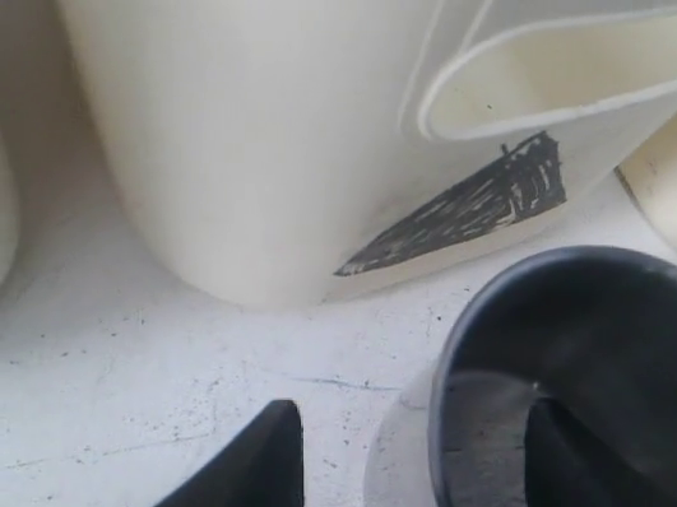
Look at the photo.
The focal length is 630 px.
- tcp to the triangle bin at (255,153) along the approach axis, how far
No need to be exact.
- The triangle bin at (255,153) is 1 centimeter ahead.
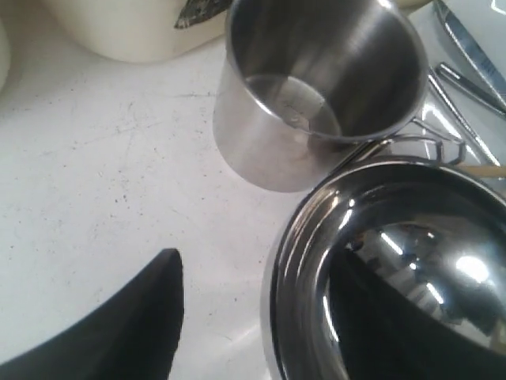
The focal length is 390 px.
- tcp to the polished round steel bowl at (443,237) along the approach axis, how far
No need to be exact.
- The polished round steel bowl at (443,237) is 4 centimeters ahead.
